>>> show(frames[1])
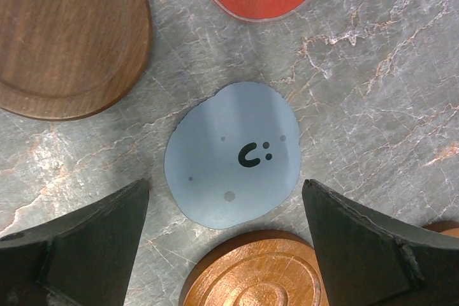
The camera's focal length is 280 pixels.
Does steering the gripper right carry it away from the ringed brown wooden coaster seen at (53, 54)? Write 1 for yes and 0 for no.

1

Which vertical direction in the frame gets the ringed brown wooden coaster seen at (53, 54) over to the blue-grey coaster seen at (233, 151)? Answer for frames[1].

down

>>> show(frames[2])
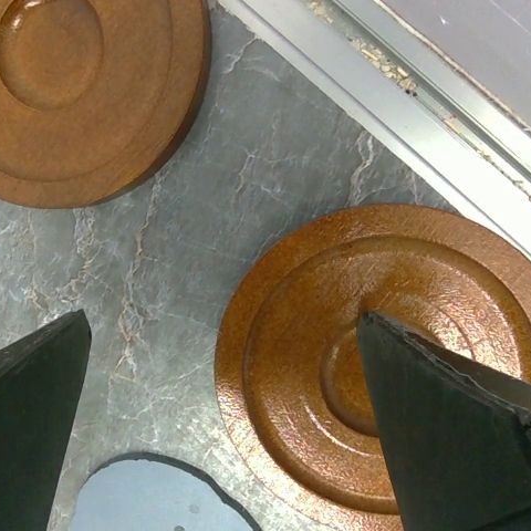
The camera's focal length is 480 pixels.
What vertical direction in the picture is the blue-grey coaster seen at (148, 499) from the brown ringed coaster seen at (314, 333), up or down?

down

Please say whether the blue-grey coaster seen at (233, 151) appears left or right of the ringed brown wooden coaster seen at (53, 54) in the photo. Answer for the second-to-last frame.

right

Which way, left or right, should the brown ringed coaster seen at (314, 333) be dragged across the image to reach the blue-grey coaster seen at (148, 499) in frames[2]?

left

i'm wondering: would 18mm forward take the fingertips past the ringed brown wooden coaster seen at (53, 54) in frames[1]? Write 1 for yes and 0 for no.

0

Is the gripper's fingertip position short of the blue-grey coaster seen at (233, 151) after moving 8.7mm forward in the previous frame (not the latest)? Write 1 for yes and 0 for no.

1

